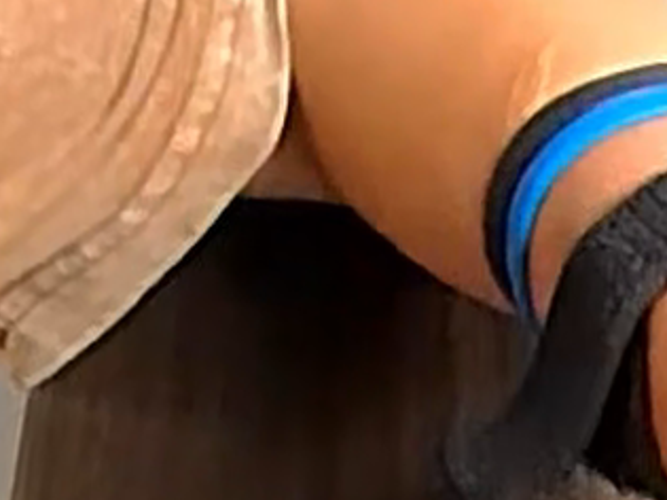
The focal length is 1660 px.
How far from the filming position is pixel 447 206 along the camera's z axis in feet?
0.961

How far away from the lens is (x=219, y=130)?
33.1 centimetres

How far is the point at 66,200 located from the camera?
32.8 centimetres

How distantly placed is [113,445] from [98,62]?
4.55 inches

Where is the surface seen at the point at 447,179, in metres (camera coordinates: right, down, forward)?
(0.020, -0.012, 0.286)

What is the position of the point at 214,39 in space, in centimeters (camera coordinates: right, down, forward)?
(-2.2, -4.0, 32.5)

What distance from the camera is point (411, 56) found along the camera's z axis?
29.2 cm

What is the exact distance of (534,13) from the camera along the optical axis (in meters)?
0.285

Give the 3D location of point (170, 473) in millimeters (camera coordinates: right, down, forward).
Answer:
(-36, 51, 393)

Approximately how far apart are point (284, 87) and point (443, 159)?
0.207ft

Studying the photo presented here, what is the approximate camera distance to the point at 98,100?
31.7 cm

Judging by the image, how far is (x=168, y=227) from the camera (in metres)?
0.350

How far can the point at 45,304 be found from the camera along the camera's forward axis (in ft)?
1.241

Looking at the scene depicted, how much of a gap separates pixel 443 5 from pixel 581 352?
0.302 feet

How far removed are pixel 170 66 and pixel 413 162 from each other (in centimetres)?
5.6

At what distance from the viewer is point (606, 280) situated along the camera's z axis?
0.227 metres
